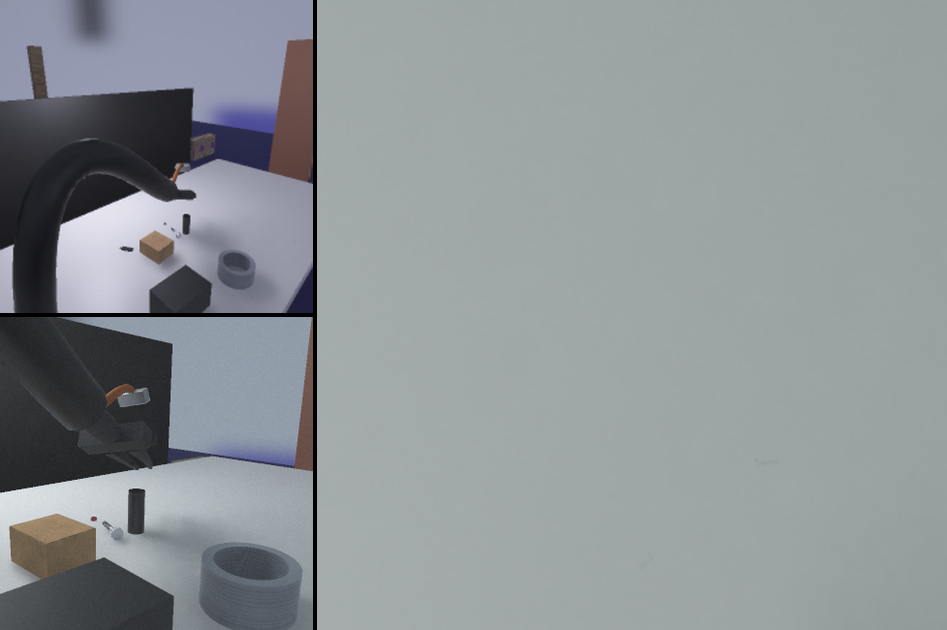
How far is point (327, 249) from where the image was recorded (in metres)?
0.205

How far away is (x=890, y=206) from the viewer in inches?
8.69

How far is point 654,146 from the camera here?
21.8 centimetres

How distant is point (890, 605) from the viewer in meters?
0.198

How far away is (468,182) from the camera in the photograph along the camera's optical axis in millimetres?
212

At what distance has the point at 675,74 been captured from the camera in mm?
224

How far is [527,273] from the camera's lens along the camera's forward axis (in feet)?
0.683

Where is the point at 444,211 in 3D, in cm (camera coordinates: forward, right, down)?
(21.0, -3.3, -1.8)

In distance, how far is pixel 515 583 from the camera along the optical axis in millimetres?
192

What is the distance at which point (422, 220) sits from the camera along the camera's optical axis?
0.209 m

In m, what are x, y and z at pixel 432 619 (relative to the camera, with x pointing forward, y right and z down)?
(0.188, -0.032, 0.049)
